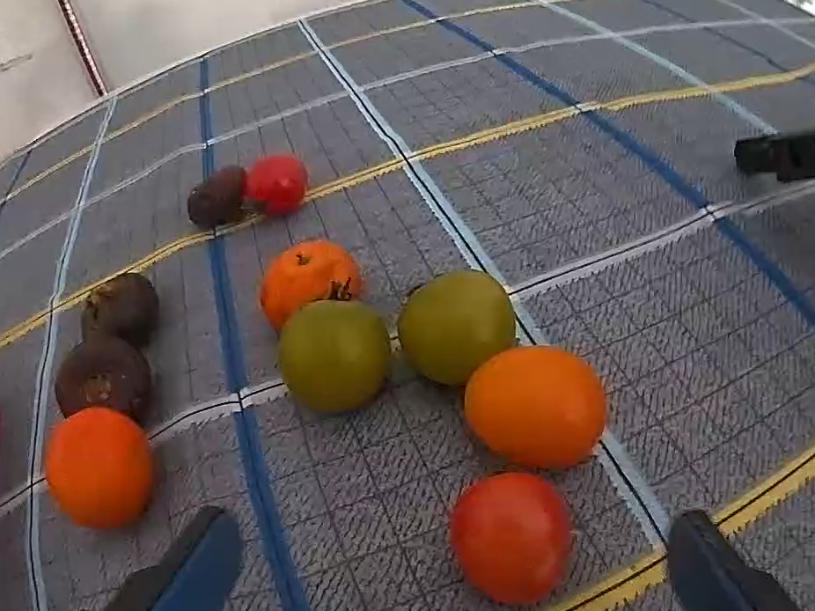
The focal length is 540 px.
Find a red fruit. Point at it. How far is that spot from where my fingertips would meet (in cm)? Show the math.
Where the fingertips would meet: pixel (451, 499), depth ~ 13.1 cm
Red fruit: pixel (510, 526), depth ~ 12.2 cm
Forward = object depth - fingertip depth = 12.2 - 13.1 = -0.9 cm
Right of the fingertips ~ 1.4 cm
Down from the fingertips ~ 0.5 cm
Total distance = sqrt(forward**2 + right**2 + down**2) = sqrt((-0.9)**2 + 1.4**2 + 0.5**2) = 1.7 cm
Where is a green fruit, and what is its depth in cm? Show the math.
Position in the image: (457, 320)
Edges: (409, 362), (501, 287)
Apparent span = sqrt((501 - 409)**2 + (362 - 287)**2) = 119 px
Actual span ~ 3.6 cm
Distance = focal length * actual span / apparent span = 540 * 3.6 / 119 = 16.3 cm
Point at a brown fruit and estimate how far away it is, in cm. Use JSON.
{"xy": [105, 371], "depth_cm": 17.0}
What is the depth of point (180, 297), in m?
0.221
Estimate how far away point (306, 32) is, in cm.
42.8
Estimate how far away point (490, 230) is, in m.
0.223
